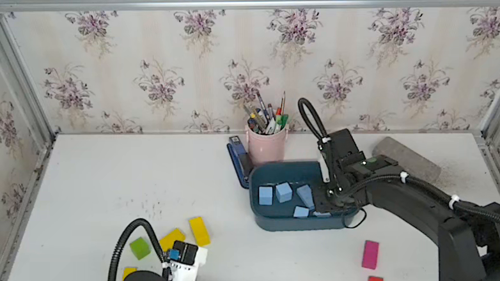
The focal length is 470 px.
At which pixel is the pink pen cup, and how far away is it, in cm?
(261, 149), 113.2 cm
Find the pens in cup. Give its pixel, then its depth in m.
(265, 121), 1.125 m
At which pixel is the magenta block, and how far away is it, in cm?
(370, 250), 99.4 cm
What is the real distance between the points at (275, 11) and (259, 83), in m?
0.19
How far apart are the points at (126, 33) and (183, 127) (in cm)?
29.3
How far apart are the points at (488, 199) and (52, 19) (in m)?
1.08
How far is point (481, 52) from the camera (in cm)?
110.2
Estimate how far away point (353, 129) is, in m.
1.26
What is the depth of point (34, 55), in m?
1.07
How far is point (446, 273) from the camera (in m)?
0.58
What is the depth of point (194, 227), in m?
1.03
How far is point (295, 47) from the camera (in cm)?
108.9
